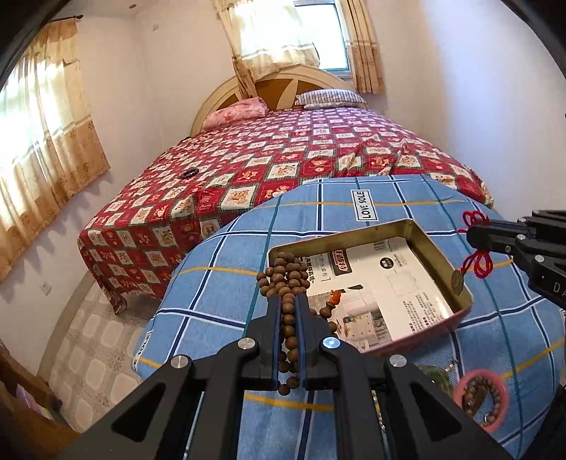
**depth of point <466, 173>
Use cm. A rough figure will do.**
45

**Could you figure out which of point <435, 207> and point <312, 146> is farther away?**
point <312, 146>

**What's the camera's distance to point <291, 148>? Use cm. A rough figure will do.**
71

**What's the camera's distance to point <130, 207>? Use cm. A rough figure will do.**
66

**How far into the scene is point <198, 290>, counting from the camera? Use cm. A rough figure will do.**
28

